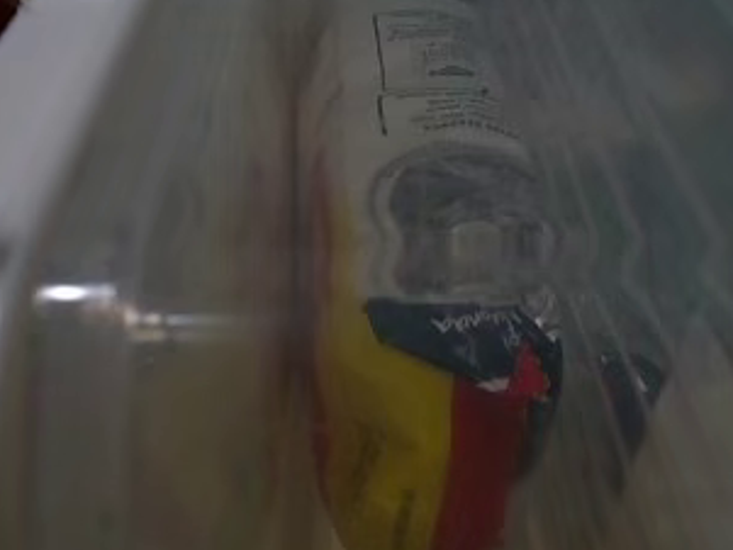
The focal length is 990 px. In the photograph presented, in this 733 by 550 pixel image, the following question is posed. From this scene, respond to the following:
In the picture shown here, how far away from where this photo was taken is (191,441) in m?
0.068

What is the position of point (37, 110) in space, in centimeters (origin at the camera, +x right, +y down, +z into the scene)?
(-1.8, -0.9, 5.3)

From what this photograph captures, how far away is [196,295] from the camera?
0.231ft

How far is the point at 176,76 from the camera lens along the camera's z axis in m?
0.071

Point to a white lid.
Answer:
(422, 312)

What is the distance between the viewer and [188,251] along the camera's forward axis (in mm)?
70

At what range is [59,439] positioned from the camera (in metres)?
0.047

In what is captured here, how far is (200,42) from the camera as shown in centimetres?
7.7

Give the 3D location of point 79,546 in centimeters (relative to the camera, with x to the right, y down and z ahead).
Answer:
(-1.4, 1.3, 5.0)

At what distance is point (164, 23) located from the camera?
2.69 inches

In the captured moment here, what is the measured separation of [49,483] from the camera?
0.046 metres
